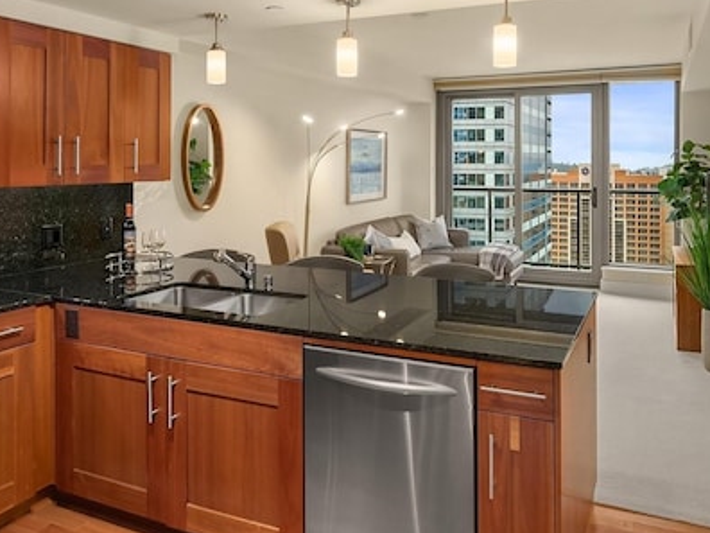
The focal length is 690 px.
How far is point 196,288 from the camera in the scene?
3197mm

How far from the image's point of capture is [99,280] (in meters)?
3.23

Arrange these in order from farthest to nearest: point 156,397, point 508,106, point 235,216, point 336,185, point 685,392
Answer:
point 508,106
point 336,185
point 235,216
point 685,392
point 156,397

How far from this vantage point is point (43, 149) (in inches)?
129

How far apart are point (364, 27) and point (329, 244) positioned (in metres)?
2.09

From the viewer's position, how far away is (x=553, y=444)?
6.41 ft

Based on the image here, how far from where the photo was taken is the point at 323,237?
7.04 meters

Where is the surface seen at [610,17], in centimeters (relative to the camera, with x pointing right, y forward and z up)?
(196, 523, 191)

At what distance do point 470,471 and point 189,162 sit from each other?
11.5 feet

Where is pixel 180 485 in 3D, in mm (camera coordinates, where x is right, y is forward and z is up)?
(-652, 2610, -818)

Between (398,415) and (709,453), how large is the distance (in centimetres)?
219

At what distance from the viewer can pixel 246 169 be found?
5645mm

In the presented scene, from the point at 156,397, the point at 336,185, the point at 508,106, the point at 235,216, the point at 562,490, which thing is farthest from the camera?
the point at 508,106

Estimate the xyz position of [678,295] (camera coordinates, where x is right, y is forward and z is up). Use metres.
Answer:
(2.63, 5.54, -0.23)

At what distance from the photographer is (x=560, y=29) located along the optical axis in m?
5.72

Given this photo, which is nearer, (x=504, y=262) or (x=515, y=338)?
(x=515, y=338)

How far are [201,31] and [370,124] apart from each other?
428 centimetres

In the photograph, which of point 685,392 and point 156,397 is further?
point 685,392

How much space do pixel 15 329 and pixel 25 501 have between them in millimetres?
719

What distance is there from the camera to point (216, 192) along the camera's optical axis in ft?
17.0

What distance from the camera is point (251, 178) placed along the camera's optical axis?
573cm

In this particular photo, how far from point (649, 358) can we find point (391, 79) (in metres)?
4.21

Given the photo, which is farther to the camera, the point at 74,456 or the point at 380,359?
the point at 74,456
